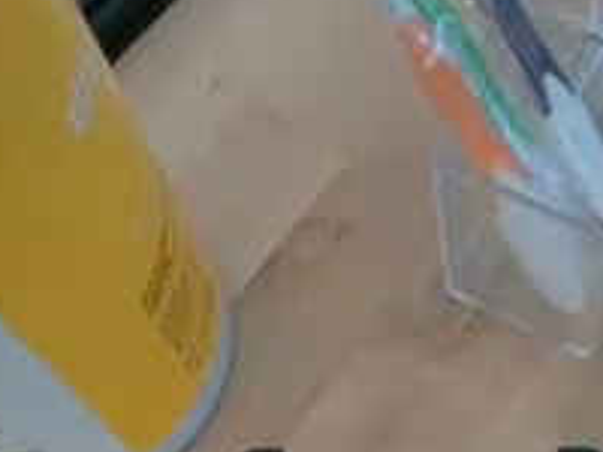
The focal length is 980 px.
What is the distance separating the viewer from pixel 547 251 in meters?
0.268

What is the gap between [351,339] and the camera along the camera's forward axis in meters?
0.325

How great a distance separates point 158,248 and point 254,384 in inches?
3.25

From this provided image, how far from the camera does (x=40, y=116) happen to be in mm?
197

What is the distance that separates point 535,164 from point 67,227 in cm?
12.2

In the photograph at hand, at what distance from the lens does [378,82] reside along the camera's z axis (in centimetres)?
37.8

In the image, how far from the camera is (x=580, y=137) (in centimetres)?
27.0

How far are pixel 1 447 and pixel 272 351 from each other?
0.326ft

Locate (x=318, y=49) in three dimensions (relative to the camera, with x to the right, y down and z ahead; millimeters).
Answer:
(7, -68, 391)

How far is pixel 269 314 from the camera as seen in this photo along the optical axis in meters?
0.335

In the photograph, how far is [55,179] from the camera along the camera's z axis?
0.677ft

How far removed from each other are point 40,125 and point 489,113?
0.112 m

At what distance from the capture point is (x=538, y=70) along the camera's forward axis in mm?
259

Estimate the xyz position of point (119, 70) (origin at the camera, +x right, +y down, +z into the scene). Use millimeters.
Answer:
(-73, -62, 403)

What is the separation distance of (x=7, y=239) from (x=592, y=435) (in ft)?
0.612

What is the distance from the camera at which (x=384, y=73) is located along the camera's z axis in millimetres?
379

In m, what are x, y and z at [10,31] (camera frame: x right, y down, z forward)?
(-0.053, -0.035, 0.183)
